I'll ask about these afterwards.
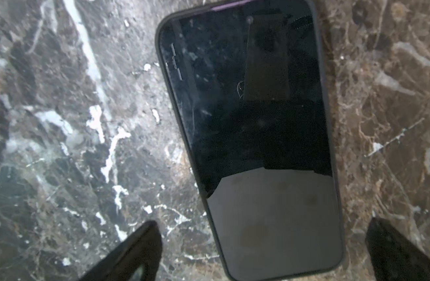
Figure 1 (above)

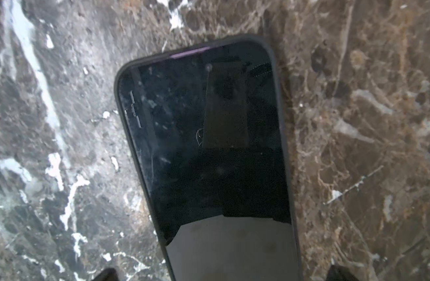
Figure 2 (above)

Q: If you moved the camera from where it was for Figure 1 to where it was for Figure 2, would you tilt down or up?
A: Up
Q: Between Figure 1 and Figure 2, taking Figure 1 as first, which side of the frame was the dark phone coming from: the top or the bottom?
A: The top
